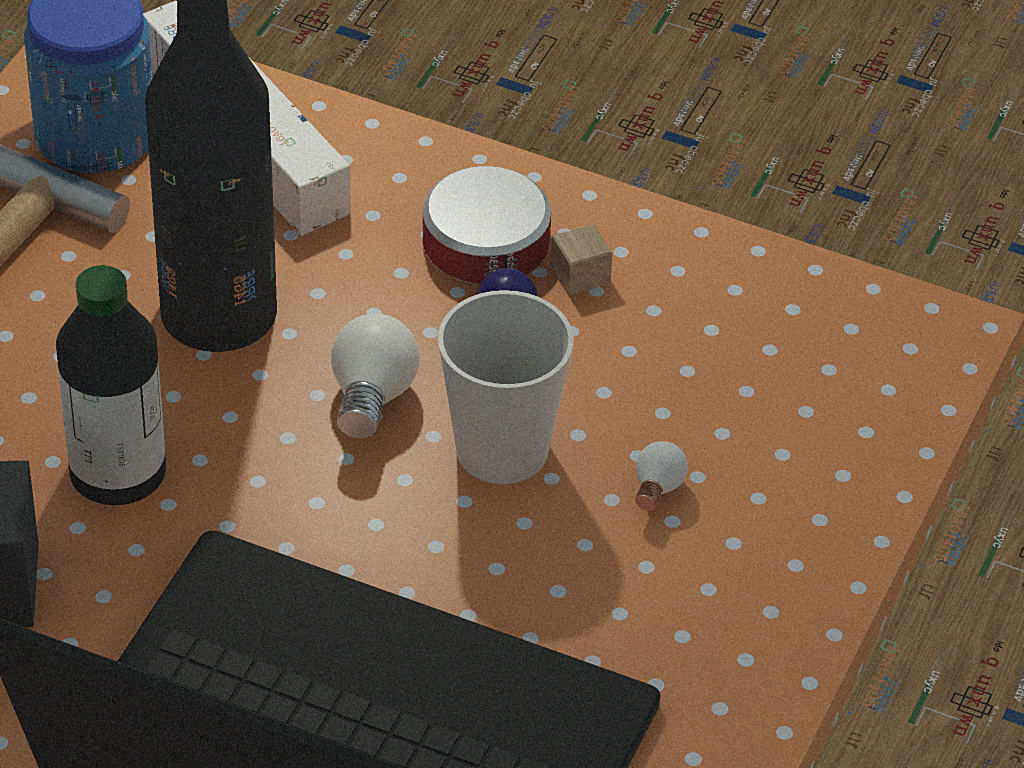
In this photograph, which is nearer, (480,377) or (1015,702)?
(480,377)

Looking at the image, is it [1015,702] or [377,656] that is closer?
[377,656]

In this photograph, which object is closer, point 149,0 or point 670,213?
point 670,213

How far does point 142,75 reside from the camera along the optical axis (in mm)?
2291

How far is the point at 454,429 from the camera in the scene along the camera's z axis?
2135 millimetres

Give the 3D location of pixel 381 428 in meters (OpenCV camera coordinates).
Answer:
(-0.083, 0.028, 2.177)

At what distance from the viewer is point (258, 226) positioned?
215.8cm

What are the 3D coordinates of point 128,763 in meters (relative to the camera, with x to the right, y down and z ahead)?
(-0.212, 0.209, 1.897)

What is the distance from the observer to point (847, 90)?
134.01 inches

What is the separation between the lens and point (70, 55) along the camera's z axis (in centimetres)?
225.3

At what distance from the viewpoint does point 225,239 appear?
214.8cm

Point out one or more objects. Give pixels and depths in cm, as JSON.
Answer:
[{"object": "cup", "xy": [504, 381], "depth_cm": 216.4}]

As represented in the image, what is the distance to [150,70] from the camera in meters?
2.305

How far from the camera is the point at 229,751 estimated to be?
1.818 meters

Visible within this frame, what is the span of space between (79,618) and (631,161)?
136.3cm

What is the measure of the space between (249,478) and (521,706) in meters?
0.252

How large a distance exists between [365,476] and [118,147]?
323 mm

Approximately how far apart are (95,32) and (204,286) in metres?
0.205
